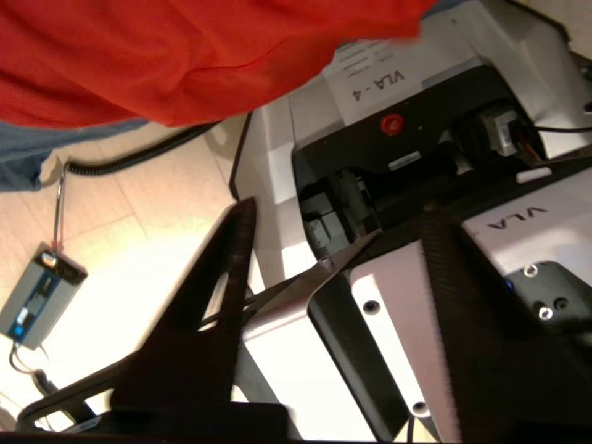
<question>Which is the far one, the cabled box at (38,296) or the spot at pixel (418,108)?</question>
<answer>The cabled box at (38,296).</answer>
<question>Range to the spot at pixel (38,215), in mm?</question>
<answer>862 mm.</answer>
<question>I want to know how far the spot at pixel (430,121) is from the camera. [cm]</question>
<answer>49.3 cm.</answer>
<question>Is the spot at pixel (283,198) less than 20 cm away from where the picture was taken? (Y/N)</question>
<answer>N.</answer>
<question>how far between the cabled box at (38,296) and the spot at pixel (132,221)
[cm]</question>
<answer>27.9 cm.</answer>
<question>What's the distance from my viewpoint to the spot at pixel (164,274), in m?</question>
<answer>0.906 m.</answer>
